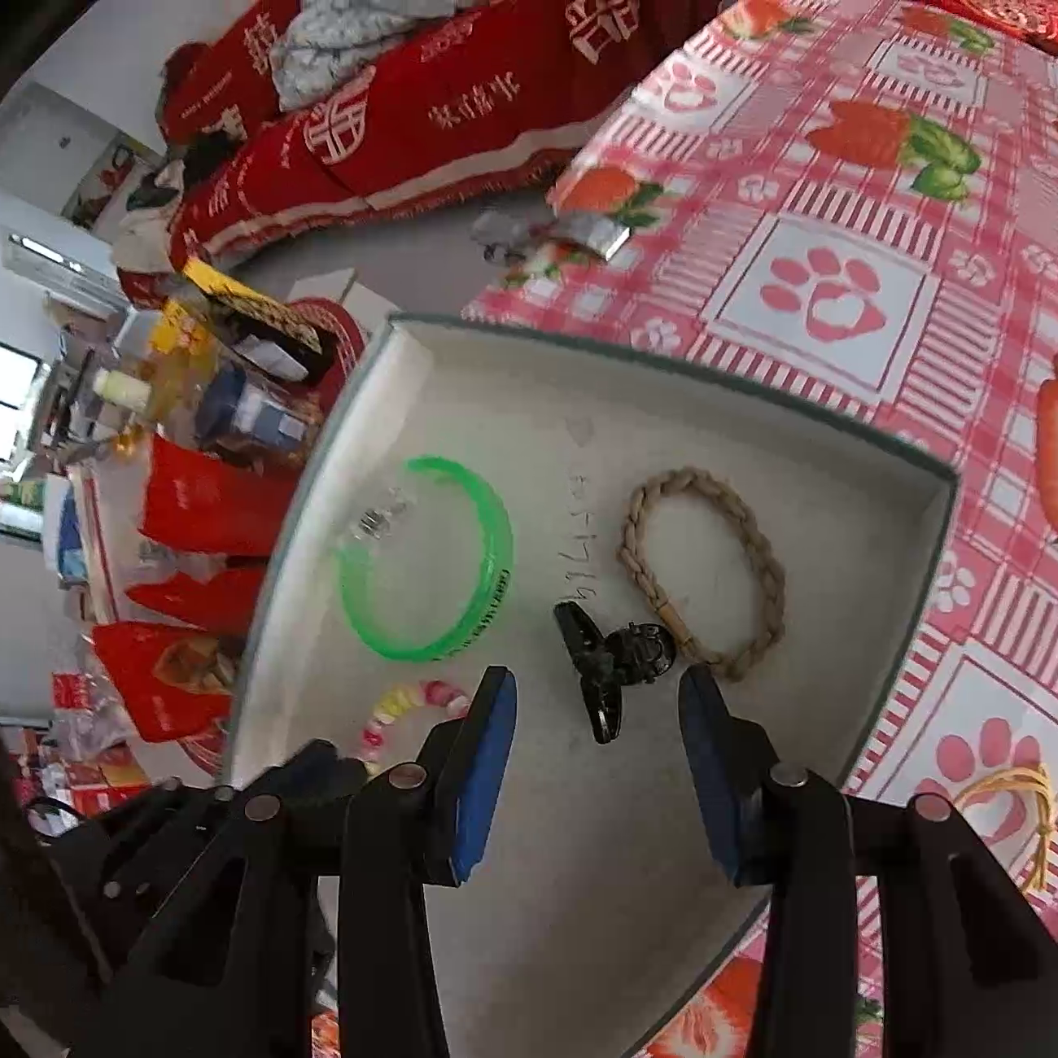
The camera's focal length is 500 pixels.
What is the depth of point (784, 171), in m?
0.16
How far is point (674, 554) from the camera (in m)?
0.15
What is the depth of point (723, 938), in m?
0.11
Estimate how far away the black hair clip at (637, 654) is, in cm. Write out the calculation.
Actual span ≈ 2.9 cm
Edges: (579, 674), (675, 642)
Span in pixels = √((675 − 579)² + (674 − 642)²) = 101 px
Distance = focal length × actual span / span in pixels = 500 × 2.9 / 101 = 14.4 cm
